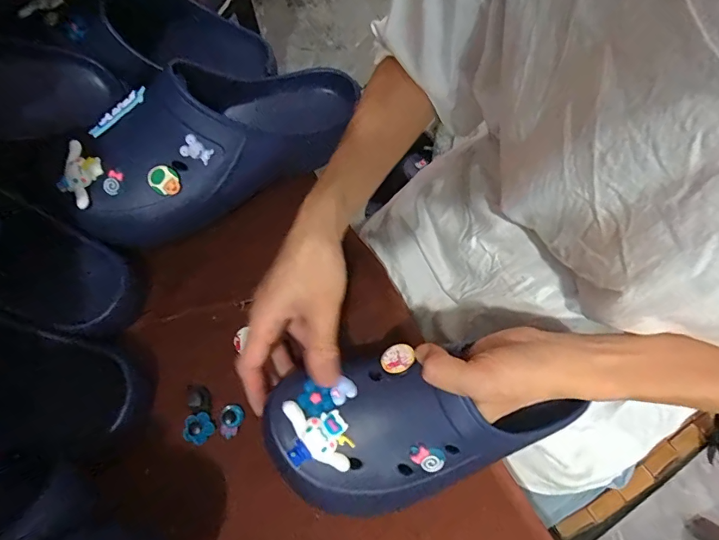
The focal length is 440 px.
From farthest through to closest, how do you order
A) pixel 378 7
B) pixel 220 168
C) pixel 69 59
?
pixel 378 7, pixel 69 59, pixel 220 168

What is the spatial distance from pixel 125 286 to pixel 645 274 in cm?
40.2

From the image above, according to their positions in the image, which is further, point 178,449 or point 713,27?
point 178,449

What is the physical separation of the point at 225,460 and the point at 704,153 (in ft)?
1.223

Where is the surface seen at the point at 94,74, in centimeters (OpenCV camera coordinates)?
(-27.2, -20.0, 44.8)

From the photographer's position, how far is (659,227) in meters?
0.223

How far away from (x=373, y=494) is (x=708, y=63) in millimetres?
294

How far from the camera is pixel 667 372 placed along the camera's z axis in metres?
0.277

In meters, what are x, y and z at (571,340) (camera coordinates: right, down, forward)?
(0.144, 0.048, 0.297)

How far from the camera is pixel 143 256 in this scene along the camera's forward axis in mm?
406

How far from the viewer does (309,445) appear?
0.291 metres

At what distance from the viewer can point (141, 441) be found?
0.358m

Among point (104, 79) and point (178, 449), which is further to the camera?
point (104, 79)

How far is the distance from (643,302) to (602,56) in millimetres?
139

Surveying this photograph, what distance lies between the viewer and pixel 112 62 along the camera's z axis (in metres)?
0.456

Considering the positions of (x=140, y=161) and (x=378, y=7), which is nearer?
(x=140, y=161)

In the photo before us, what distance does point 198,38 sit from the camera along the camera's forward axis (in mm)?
506

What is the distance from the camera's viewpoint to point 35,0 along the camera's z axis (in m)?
0.466

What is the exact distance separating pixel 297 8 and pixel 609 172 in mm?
1504

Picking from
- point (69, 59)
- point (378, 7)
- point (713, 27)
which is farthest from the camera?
point (378, 7)

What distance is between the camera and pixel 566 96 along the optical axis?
0.802 feet

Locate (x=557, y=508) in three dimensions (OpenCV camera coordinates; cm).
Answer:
(22.5, 27.1, 49.7)

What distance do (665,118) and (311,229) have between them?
8.21 inches
